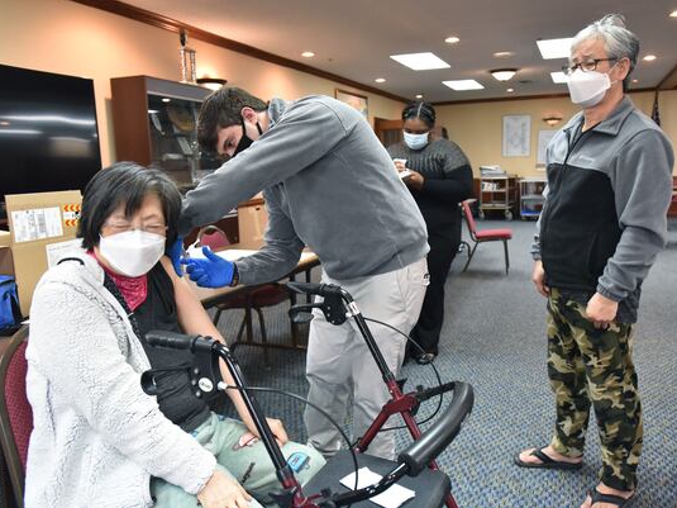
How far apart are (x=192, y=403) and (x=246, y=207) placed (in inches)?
167

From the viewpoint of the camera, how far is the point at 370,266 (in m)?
1.48

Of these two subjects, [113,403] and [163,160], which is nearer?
[113,403]

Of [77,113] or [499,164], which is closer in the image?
[77,113]

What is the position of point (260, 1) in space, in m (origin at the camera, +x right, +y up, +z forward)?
(-0.67, 2.15, 4.58)

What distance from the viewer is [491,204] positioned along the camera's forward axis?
36.2 feet

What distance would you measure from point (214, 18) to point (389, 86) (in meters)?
5.23

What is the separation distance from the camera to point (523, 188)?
11.0 m

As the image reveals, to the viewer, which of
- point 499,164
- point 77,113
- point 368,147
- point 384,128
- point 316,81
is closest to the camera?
point 368,147

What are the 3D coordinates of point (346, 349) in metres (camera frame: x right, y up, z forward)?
(0.02, -0.28, 1.55)

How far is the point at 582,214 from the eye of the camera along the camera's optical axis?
1.60 metres

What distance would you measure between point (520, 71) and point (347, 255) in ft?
26.5

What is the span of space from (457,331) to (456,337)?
0.14 meters

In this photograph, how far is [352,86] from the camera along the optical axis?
9067 millimetres

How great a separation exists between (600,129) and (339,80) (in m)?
7.43

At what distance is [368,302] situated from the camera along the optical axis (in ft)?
4.96

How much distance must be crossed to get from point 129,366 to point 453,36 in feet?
19.2

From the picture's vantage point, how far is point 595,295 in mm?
1544

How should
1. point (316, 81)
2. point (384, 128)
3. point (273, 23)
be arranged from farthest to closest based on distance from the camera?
point (384, 128)
point (316, 81)
point (273, 23)

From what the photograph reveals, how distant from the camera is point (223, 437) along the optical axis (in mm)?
1265

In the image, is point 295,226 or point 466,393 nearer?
point 466,393

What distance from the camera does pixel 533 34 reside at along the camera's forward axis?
234 inches

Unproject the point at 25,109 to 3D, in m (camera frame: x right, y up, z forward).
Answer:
(-2.25, 1.04, 3.91)
